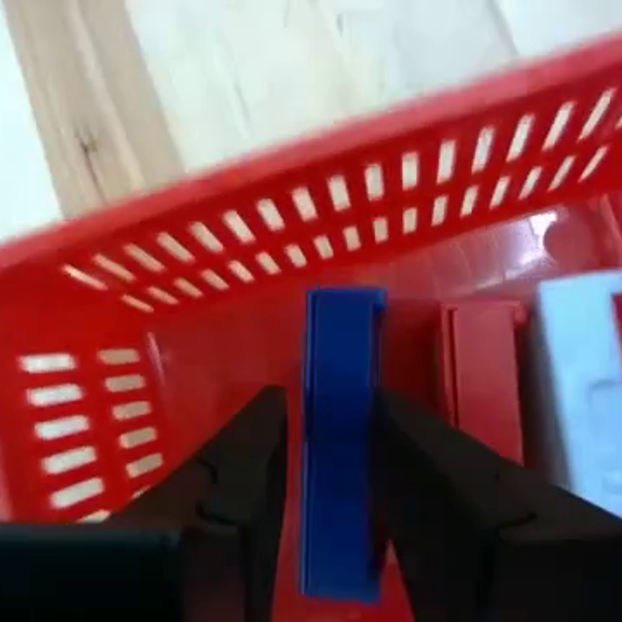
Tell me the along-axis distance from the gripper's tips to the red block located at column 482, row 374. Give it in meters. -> Approximately 0.005 m.
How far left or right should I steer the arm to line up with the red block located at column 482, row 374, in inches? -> Around 1.2 in right.
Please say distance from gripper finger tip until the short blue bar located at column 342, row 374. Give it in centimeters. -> 0.9 cm.
